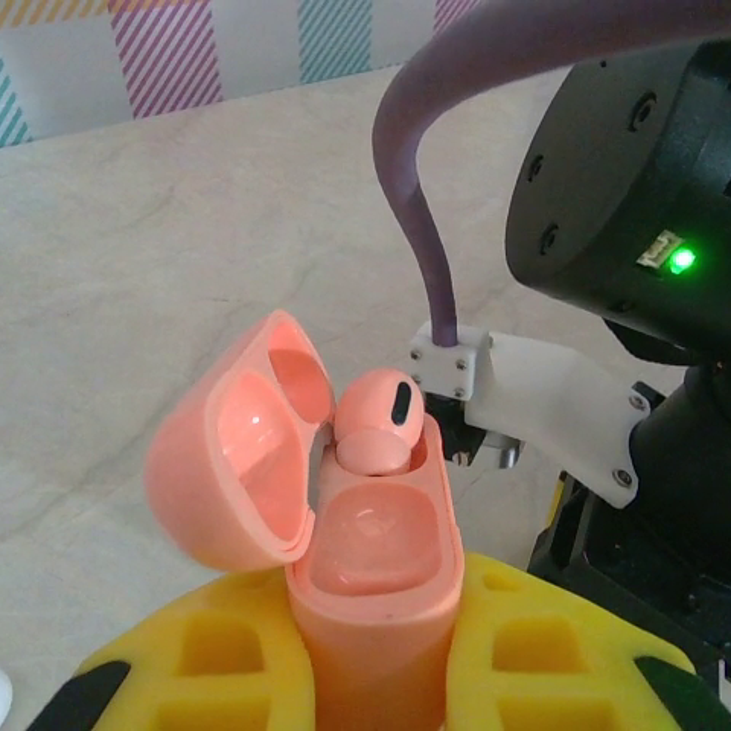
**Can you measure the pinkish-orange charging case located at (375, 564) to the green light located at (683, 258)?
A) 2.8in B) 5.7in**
A

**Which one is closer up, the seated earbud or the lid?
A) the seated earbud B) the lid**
B

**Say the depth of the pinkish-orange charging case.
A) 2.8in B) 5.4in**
A

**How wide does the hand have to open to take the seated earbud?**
0.5in

